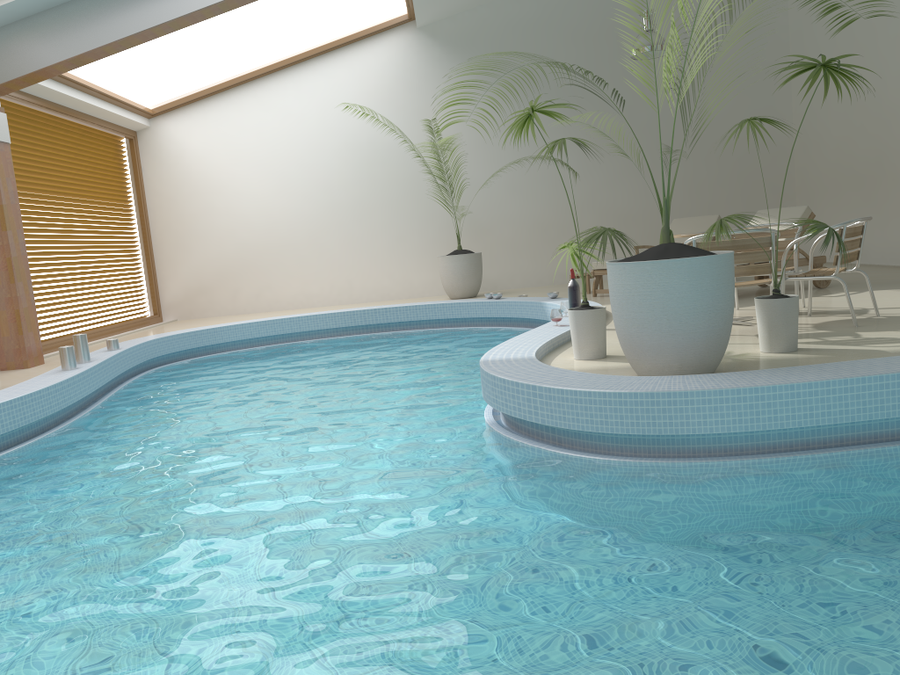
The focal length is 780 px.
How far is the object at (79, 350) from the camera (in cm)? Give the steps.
Edge pixels: (79, 333), (83, 363)
True size ~ 26.4 cm
Apparent size = sqrt((83 - 79)**2 + (363 - 333)**2) = 30 px
Distance = focal length * true size / apparent size = 780 * 26.4 / 30 = 686.4 cm
